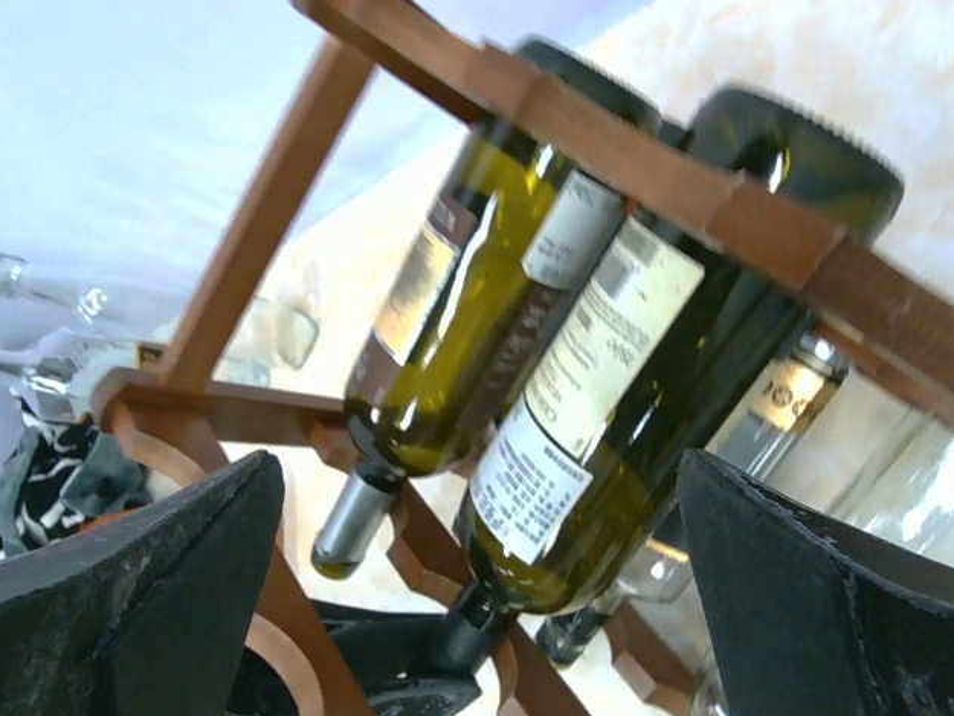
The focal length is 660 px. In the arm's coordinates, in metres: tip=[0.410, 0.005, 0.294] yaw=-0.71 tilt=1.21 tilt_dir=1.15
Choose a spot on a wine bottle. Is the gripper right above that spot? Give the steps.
Wine bottle: at (786, 397)
Going straight down, the gripper lands at: (791, 503)
Offset right in the image ≈ 0.020 m
Offset up in the image ≈ 0.045 m
Image right, in the arm's axes = (cos(yaw), sin(yaw)) = (cos(-0.71), sin(-0.71)) = (0.758, -0.652)
Image up, in the arm's axes = (-sin(yaw), cos(yaw)) = (0.652, 0.758)
Move = offset right * image right + offset up * image up = 0.020 * (0.758, -0.652) + 0.045 * (0.652, 0.758) = (0.044, 0.021) m
Goal = tip + move = (0.410, 0.005) + (0.044, 0.021) = (0.454, 0.026) m
Length of the move = sqrt(0.044^2 + 0.021^2) = 0.049 m
Lined up (within 0.02 m)? 0.049 >= 0.02, so no
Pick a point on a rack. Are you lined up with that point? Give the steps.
Rack: at (927, 350)
Going straight down, the gripper lands at: (791, 503)
Offset right in the image ≈ 0.086 m
Offset up in the image ≈ 0.020 m
Image right, in the arm's axes = (cos(yaw), sin(yaw)) = (cos(-0.71), sin(-0.71)) = (0.758, -0.652)
Image up, in the arm's axes = (-sin(yaw), cos(yaw)) = (0.652, 0.758)
Move = offset right * image right + offset up * image up = 0.086 * (0.758, -0.652) + 0.020 * (0.652, 0.758) = (0.078, -0.041) m
Goal = tip + move = (0.410, 0.005) + (0.078, -0.041) = (0.488, -0.036) m
Length of the move = sqrt(0.078^2 + (-0.041)^2) = 0.088 m
Lined up (within 0.02 m)? 0.088 >= 0.02, so no
